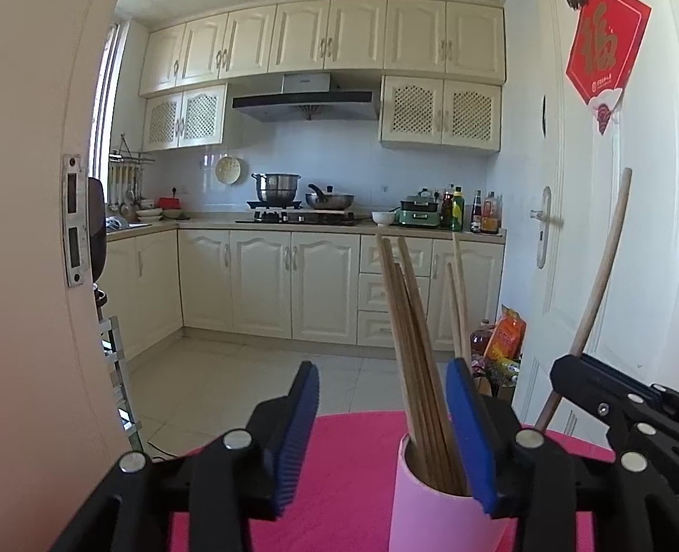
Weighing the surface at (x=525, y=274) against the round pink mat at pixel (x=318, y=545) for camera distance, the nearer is the round pink mat at pixel (x=318, y=545).
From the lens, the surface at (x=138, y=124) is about 2.40m away.
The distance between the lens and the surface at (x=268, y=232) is 2.18m.
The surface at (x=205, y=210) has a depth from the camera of 2.77m.
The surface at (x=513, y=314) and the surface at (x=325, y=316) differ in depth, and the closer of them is the surface at (x=513, y=314).
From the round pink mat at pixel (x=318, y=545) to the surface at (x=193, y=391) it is 1.74m.
